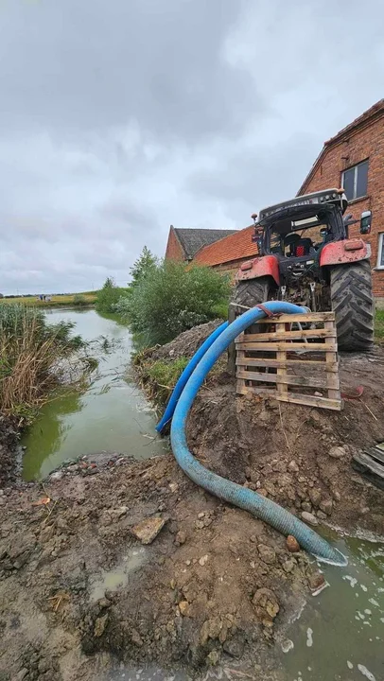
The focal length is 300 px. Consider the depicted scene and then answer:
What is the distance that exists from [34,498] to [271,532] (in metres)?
2.30

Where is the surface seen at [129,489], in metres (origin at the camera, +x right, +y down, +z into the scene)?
(-0.60, 1.42, 2.86)

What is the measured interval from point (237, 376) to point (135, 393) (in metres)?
3.56

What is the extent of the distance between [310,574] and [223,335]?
6.66 feet

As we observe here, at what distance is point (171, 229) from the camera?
1169 inches

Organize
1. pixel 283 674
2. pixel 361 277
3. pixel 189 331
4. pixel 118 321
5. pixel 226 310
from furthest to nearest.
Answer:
1. pixel 118 321
2. pixel 226 310
3. pixel 189 331
4. pixel 361 277
5. pixel 283 674

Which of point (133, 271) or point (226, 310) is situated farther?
point (133, 271)

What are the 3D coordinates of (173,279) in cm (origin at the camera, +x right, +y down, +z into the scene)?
(-63, -207, 1018)

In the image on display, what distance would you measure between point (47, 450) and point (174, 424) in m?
2.43

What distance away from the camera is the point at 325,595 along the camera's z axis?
5.75 feet

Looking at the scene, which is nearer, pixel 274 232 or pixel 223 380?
pixel 223 380

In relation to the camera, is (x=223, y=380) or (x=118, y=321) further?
(x=118, y=321)

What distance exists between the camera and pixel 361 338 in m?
3.94

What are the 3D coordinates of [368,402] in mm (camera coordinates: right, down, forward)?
(1761, 618, 2992)

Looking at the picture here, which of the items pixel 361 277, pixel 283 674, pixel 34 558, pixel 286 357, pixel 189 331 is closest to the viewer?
pixel 283 674

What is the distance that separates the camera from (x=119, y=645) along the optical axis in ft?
5.16

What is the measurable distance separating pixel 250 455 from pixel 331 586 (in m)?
1.09

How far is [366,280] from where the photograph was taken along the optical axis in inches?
150

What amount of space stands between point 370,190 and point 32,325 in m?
11.2

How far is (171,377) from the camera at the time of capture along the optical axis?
547 centimetres

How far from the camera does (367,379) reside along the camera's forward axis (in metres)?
3.49

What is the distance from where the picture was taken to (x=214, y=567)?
1.87m

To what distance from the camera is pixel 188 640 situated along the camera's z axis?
157 centimetres
